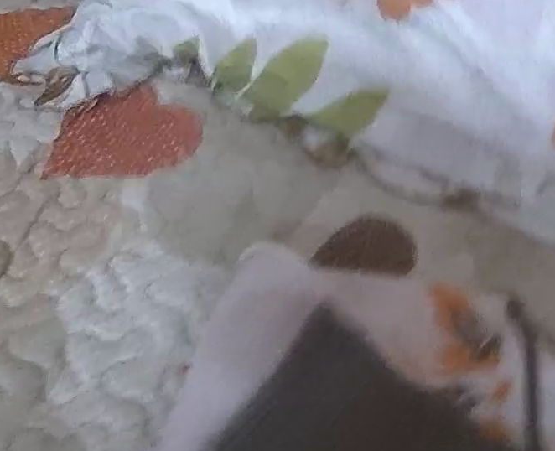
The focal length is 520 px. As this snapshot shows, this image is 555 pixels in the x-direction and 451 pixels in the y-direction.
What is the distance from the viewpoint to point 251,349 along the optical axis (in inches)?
7.56

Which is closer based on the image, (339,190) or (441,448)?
(441,448)

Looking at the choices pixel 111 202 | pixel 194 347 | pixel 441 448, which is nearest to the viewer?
pixel 441 448

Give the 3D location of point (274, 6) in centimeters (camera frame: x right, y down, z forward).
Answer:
(-0.1, -13.6, 29.7)

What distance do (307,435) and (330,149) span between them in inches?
7.54

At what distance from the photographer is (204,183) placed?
0.27m

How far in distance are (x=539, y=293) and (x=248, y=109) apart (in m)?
0.22

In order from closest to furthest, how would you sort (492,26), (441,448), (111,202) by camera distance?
(441,448)
(111,202)
(492,26)

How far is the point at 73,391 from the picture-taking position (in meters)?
0.18

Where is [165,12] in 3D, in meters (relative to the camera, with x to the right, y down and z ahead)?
(-0.068, -0.138, 0.303)

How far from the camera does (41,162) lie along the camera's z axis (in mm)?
250

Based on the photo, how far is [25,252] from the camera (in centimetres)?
21.4

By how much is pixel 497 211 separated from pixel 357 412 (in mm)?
209

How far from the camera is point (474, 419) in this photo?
20.7 centimetres

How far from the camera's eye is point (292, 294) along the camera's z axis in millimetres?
206

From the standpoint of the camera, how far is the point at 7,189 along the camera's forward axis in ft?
0.76

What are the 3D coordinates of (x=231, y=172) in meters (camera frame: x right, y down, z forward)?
(-0.025, -0.030, 0.285)

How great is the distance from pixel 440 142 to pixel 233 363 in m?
0.21

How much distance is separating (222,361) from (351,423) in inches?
2.14

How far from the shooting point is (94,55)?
29.4 centimetres

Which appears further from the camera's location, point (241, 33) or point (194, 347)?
point (241, 33)

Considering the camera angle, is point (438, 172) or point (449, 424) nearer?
point (449, 424)

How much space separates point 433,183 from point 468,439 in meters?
0.18
